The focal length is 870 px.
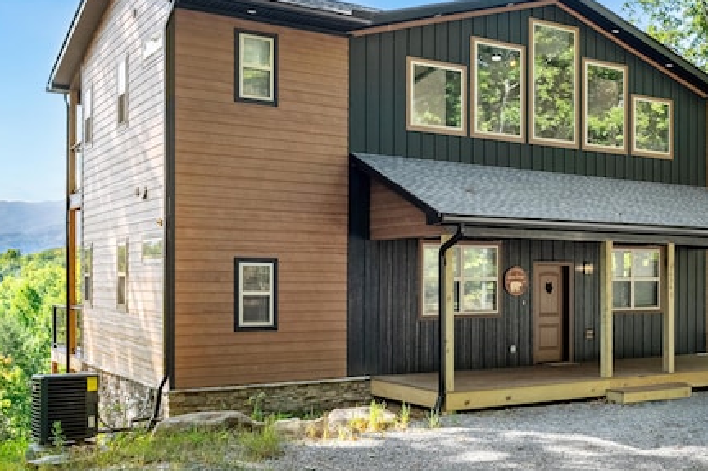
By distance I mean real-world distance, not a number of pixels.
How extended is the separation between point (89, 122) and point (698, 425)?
461 inches

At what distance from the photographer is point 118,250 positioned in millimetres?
14225

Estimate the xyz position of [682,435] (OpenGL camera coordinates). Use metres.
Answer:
(3.82, -2.32, -10.14)

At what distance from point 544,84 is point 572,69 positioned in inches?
30.4

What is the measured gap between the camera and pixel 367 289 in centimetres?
1305

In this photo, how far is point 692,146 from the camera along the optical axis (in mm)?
17197

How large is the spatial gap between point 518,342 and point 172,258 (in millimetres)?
6345

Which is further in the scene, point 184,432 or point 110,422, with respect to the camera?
point 110,422

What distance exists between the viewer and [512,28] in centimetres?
1456

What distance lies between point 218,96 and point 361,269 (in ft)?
10.9

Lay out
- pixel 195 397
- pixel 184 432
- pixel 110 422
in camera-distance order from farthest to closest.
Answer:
pixel 110 422 > pixel 195 397 > pixel 184 432

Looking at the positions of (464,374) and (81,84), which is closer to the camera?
(464,374)

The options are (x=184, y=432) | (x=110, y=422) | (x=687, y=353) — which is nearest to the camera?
(x=184, y=432)

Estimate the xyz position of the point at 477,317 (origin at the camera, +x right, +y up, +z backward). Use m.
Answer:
(2.02, -1.34, -14.25)

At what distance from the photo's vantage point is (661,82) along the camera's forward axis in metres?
16.6

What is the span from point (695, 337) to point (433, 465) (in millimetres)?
10554

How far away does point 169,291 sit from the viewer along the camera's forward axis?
11.5m

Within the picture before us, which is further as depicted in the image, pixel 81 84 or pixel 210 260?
pixel 81 84

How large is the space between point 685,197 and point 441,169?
5495 millimetres

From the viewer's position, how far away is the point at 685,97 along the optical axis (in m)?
17.0

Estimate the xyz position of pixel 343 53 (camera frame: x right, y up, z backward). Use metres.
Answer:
(-0.16, 2.69, -12.74)

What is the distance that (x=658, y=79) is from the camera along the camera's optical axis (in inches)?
652

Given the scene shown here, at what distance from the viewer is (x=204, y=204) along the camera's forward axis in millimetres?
11679
